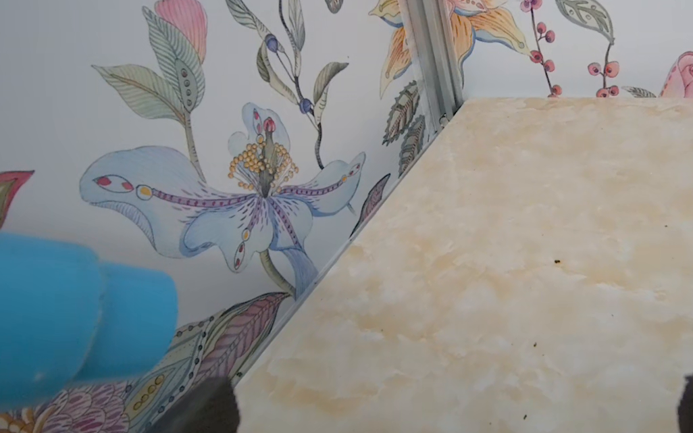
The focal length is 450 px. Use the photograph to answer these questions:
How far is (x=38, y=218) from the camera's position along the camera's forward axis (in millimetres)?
283

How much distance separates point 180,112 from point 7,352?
248 millimetres

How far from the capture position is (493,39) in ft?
1.584

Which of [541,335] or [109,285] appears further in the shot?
[541,335]

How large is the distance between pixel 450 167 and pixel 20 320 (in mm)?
353

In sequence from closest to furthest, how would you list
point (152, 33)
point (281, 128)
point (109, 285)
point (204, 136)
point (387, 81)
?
point (109, 285) < point (152, 33) < point (204, 136) < point (281, 128) < point (387, 81)

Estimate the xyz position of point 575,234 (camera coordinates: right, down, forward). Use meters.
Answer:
(0.160, 0.013, 0.296)

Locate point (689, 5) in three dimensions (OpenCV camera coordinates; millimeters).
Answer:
(318, -183, 345)

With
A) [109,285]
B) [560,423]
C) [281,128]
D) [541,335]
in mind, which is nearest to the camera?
[109,285]

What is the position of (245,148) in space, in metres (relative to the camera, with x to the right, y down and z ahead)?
(-0.071, -0.050, 0.367)

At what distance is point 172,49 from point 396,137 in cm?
25.5

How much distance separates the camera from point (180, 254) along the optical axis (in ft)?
1.133

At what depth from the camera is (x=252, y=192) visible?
14.94 inches

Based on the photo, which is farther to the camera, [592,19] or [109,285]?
[592,19]

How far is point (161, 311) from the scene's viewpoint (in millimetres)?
123

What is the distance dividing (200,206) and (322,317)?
111mm

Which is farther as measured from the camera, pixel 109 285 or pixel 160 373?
pixel 160 373

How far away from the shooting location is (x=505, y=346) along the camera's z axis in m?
0.255

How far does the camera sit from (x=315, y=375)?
293mm

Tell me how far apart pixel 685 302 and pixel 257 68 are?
1.069 ft

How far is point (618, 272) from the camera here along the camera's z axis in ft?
0.851

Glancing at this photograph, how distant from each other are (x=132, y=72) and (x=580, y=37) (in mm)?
399

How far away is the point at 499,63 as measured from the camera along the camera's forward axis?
497 millimetres
